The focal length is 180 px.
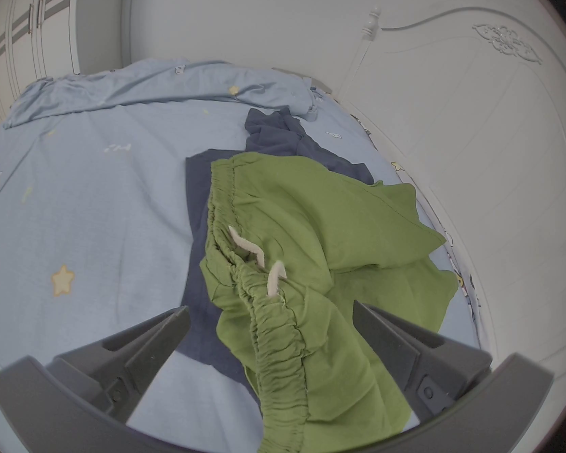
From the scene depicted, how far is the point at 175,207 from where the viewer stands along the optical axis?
20.0 centimetres

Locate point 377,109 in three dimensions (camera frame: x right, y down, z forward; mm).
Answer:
(391, -467, 584)

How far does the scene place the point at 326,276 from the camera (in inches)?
6.30

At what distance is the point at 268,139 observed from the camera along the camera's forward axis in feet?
0.98

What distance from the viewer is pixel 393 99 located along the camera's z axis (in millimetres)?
502

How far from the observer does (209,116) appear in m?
0.35

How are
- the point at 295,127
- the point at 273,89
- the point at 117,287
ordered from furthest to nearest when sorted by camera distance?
1. the point at 273,89
2. the point at 295,127
3. the point at 117,287

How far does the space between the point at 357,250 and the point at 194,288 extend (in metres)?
0.17

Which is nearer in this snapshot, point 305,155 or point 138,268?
point 138,268

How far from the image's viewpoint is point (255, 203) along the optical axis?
0.19 m

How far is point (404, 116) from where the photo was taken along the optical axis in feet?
1.54

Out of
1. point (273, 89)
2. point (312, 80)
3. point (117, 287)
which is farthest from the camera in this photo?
point (312, 80)

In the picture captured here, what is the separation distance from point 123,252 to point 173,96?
0.45 meters

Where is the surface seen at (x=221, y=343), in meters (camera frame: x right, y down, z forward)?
(-0.051, 0.102, 0.130)

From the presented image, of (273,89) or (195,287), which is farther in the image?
(273,89)

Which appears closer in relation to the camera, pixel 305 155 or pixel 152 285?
pixel 152 285

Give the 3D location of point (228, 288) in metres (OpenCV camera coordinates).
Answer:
(-0.042, 0.048, 0.128)

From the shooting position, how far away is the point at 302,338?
0.11m

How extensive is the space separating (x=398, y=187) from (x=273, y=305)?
343 millimetres

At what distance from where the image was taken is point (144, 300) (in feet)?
0.44

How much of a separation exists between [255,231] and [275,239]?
2.2 centimetres

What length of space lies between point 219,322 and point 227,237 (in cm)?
7.2

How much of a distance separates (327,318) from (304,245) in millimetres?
70
